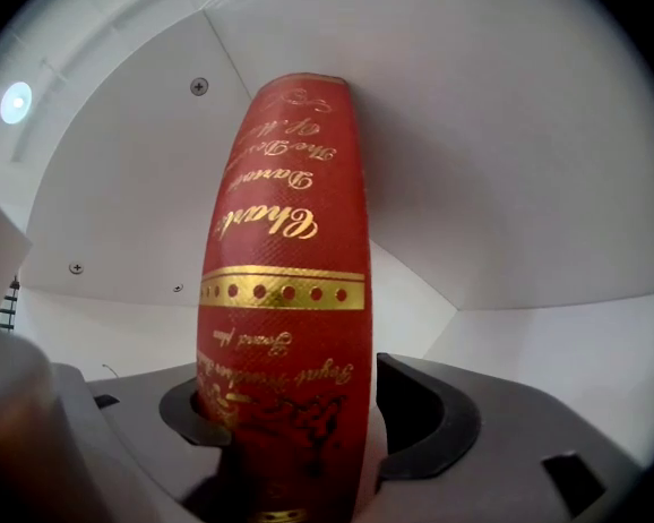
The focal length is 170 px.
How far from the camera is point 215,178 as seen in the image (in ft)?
0.47

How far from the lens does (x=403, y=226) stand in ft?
0.48

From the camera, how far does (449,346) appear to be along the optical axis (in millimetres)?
142

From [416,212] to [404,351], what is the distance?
0.498 feet

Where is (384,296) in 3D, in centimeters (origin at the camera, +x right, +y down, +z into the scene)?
(6.7, 4.0, 19.3)

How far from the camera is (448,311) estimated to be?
0.17 metres

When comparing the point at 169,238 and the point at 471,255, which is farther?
the point at 169,238

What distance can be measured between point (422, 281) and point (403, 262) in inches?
1.30

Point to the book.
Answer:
(286, 296)

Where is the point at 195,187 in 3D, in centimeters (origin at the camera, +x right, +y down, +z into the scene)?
(-12.4, -7.2, 13.0)

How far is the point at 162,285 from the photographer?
154mm

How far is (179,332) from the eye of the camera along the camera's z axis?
16.8 centimetres

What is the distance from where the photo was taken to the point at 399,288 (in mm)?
193

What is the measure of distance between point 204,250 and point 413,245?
23.8 cm

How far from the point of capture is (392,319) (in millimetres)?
186

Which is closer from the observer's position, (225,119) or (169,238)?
(225,119)

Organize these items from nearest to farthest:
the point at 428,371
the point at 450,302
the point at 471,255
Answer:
the point at 428,371 < the point at 471,255 < the point at 450,302

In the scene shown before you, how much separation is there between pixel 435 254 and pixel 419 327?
3.64 inches
